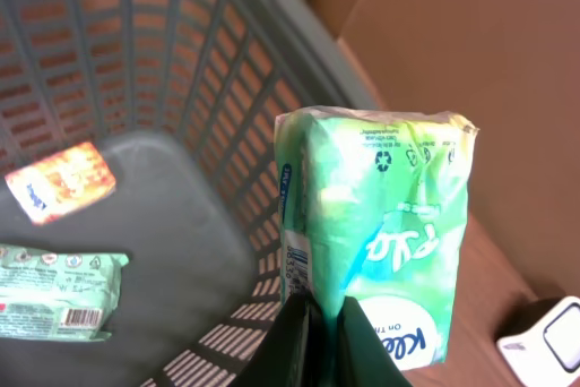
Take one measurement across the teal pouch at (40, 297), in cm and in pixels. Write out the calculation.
Real size ≈ 7.1 cm
Edge pixels: (37, 338), (44, 251)
Size in the image = √((44 - 37)² + (338 - 251)²) = 87 px
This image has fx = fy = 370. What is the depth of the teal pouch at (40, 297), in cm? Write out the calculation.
Depth = focal length × real size / size in the image = 370 × 7.1 / 87 = 30.2 cm
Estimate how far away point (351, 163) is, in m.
0.08
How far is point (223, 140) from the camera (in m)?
0.36
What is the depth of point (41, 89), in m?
0.28
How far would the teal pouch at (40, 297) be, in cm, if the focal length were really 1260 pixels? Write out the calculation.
Depth = focal length × real size / size in the image = 1260 × 7.1 / 87 = 102.8 cm
